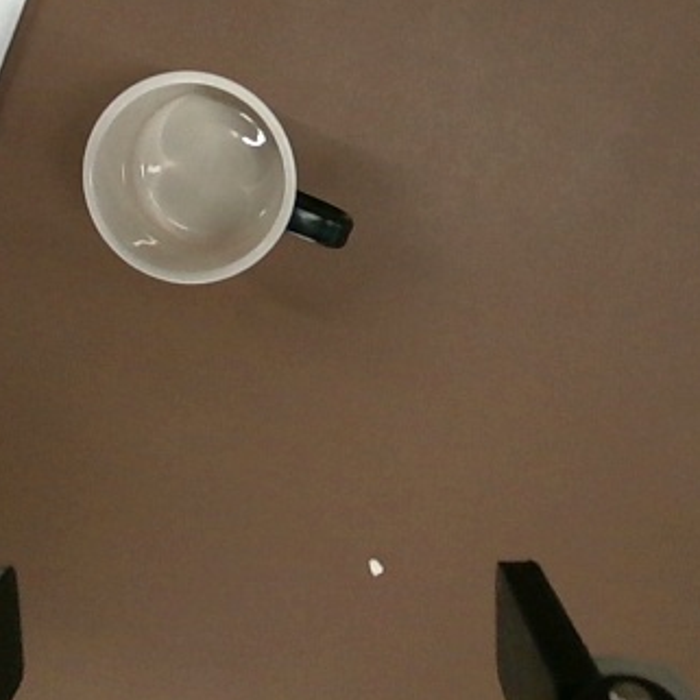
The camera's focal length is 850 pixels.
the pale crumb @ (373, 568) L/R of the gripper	Right
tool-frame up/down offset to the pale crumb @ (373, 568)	Down 0.15 m
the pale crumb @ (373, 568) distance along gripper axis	0.32 m
